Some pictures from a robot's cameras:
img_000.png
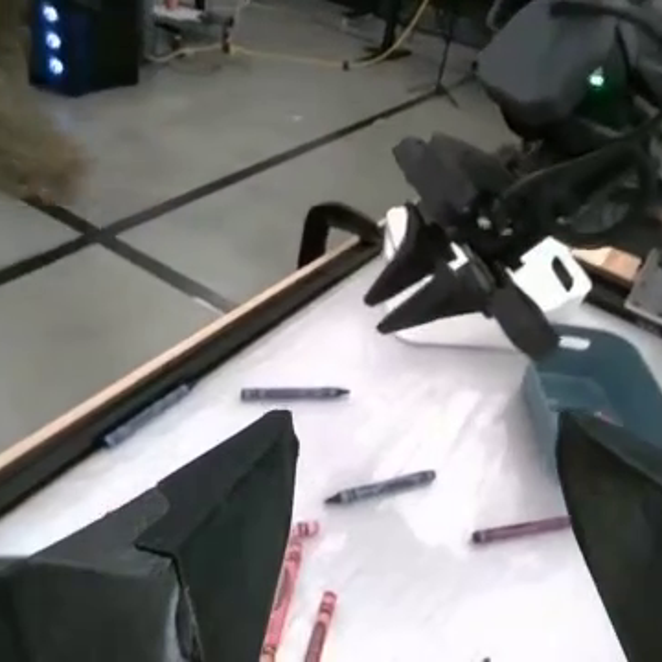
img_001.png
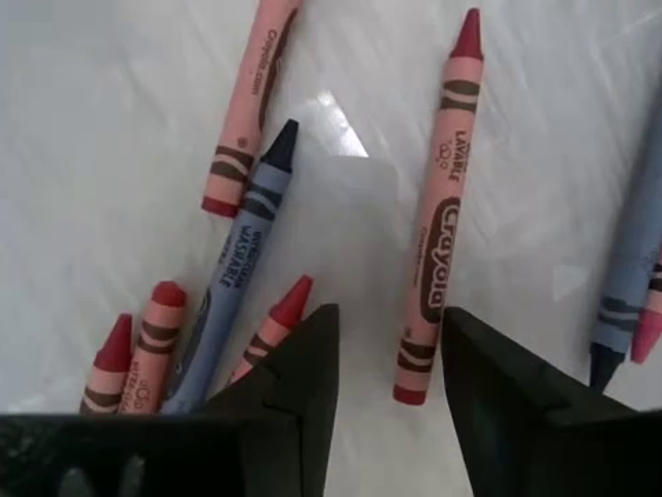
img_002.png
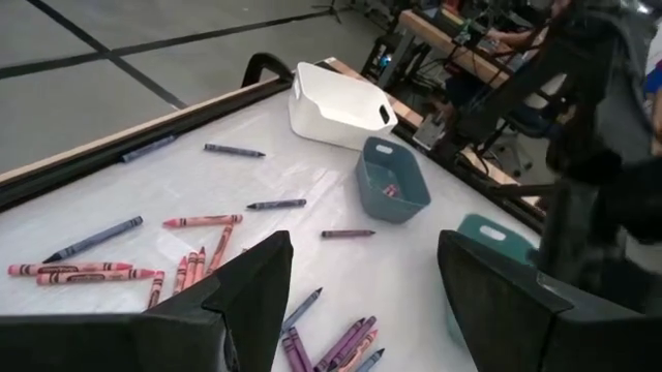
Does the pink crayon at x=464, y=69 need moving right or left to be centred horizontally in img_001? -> Left
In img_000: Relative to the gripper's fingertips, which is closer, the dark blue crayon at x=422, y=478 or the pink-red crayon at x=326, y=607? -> The pink-red crayon
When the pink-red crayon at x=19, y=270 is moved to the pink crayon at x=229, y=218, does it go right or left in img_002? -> Right
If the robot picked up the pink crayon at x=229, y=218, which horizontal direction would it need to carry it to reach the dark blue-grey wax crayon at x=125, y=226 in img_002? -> Left
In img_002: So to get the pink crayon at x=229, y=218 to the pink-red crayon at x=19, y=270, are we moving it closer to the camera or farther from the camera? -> Closer
